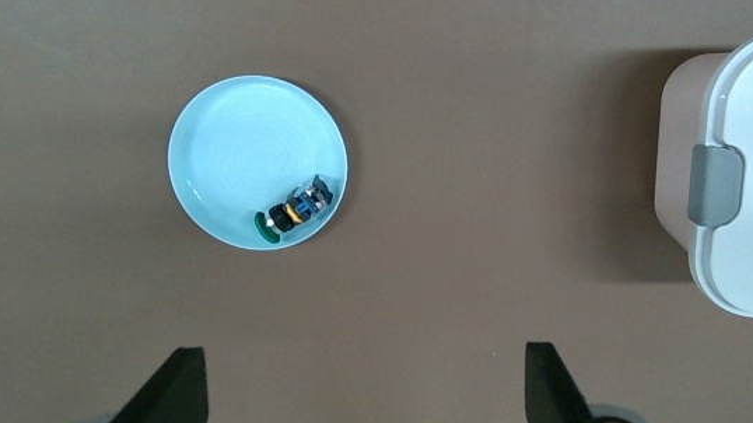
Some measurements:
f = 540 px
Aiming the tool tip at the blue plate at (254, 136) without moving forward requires 145mm to the left and 41mm up.
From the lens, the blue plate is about 563mm away.
